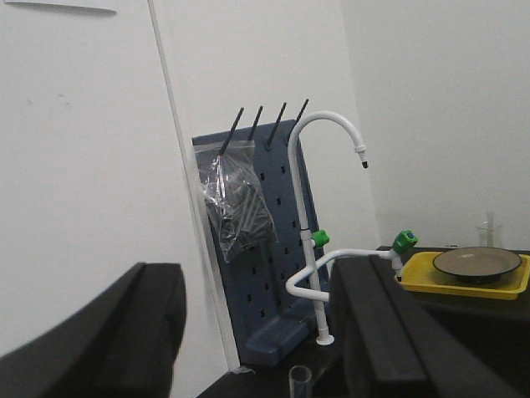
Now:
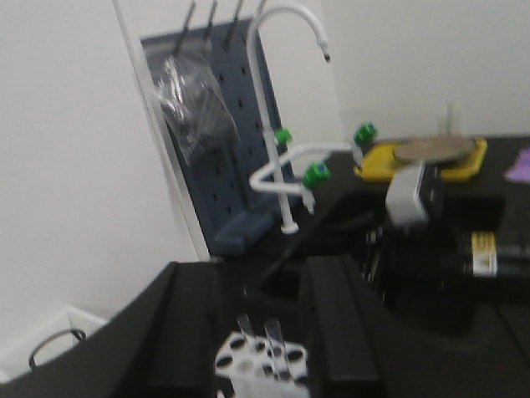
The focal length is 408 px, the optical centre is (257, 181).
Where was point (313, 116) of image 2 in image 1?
[349, 217]
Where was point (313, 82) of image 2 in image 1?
[349, 184]
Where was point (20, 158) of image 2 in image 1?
[68, 246]
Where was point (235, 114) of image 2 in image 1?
[273, 212]
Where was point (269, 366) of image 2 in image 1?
out of view
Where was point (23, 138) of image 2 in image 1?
[75, 227]
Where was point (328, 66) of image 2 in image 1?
[364, 169]
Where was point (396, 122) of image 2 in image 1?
[435, 228]
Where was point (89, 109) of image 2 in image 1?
[138, 201]
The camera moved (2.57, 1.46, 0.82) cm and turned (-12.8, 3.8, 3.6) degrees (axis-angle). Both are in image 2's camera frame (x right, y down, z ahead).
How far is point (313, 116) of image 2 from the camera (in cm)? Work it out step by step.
Match in image 1: (349, 217)
Lens distortion: small
Corrected for the turn = (349, 217) rotated by (12.8, -3.8, -3.6) degrees = (321, 121)
Shift in x = 321 - 313 = 8 px, too small to triangulate
Depth ≈ 143.5 cm
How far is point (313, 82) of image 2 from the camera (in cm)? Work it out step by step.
Match in image 1: (349, 184)
Lens distortion: small
Corrected for the turn = (349, 184) rotated by (12.8, -3.8, -3.6) degrees = (320, 87)
Shift in x = 320 - 313 = 7 px, too small to triangulate
Depth ≈ 141.9 cm
